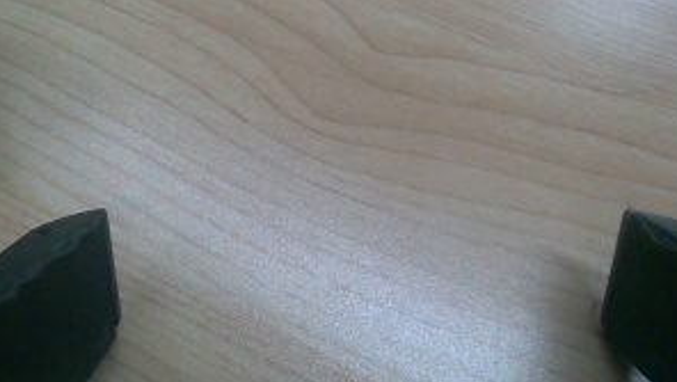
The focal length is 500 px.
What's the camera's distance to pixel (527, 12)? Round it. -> 14 cm
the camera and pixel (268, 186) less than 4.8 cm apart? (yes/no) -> no
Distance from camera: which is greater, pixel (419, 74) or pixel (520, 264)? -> pixel (419, 74)
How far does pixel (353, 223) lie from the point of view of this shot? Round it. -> 11 cm
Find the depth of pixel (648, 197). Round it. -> 11 cm
